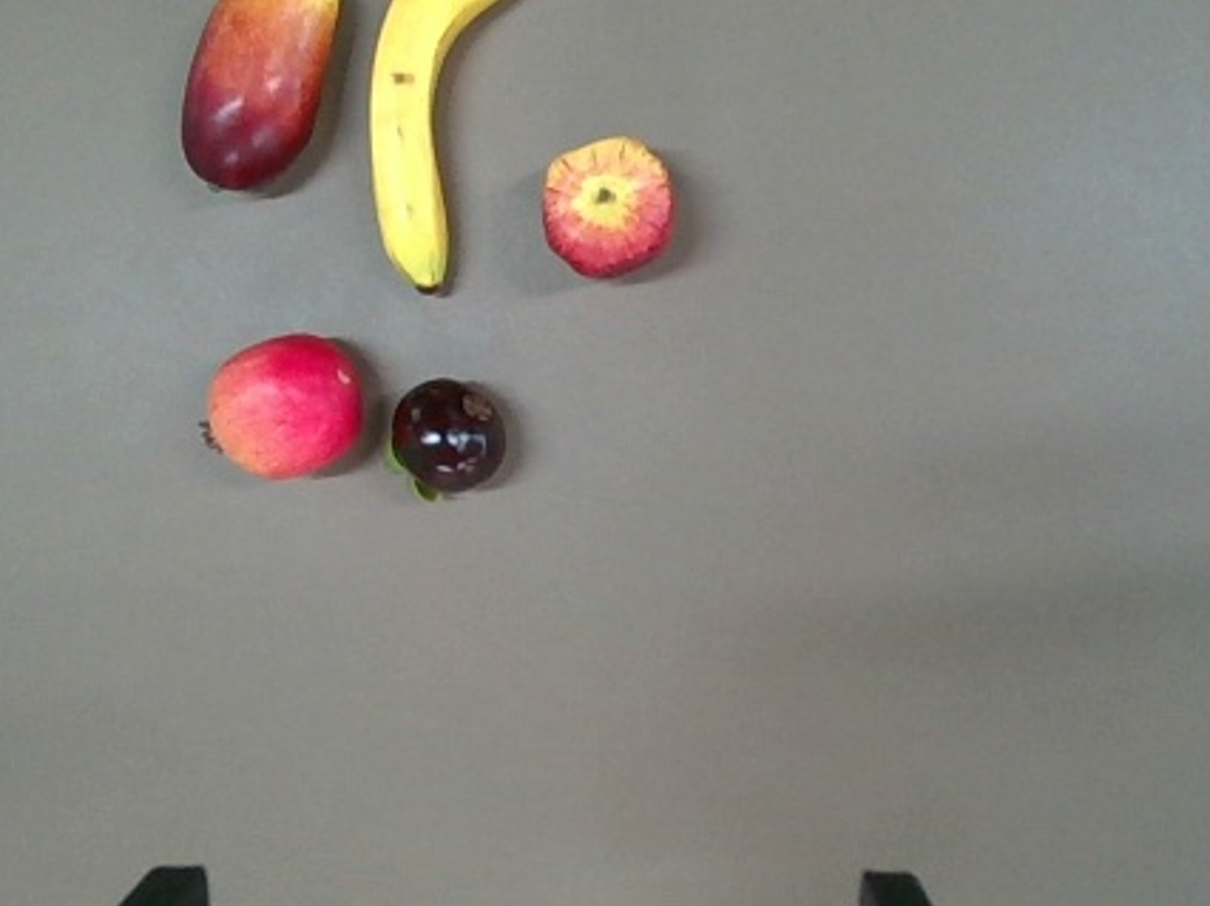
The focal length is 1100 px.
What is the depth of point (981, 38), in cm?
57.1
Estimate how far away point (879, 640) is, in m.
0.62
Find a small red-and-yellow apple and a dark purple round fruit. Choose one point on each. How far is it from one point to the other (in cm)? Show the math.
Small red-and-yellow apple: pixel (609, 208), depth ≈ 53.6 cm
Dark purple round fruit: pixel (450, 433), depth ≈ 56.8 cm
Gap in the image plane ≈ 13.5 cm
Depth gap = 56.8 − 53.6 = 3.2 cm
Straight-line distance = √(gap in the image plane² + depth gap²) = √(13.5² + 3.2²) = 13.9 cm
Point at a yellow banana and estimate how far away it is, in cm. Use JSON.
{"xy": [421, 83], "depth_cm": 56.2}
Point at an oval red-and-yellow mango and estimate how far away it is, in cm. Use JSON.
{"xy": [262, 75], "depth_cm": 54.9}
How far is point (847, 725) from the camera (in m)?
0.62
